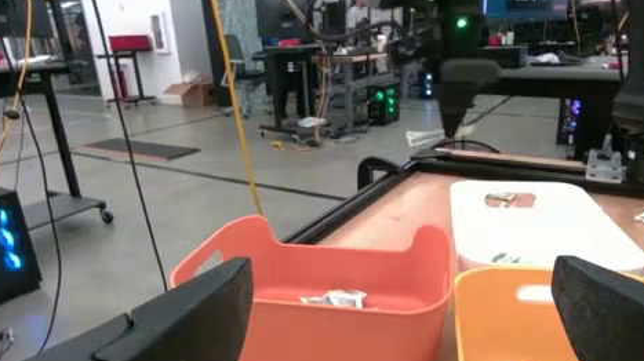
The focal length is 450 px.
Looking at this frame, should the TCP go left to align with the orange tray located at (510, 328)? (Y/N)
N

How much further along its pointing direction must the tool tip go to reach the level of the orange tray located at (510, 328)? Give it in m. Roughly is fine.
The orange tray located at (510, 328) is 0.17 m ahead.

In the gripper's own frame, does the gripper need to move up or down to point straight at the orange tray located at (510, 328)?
For pointing at the orange tray located at (510, 328), the required vertical shift in the gripper's frame is down.

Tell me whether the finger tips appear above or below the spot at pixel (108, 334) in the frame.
The finger tips appear above the spot at pixel (108, 334) in the frame.

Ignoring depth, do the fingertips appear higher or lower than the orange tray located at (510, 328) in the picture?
The fingertips are higher in the picture.

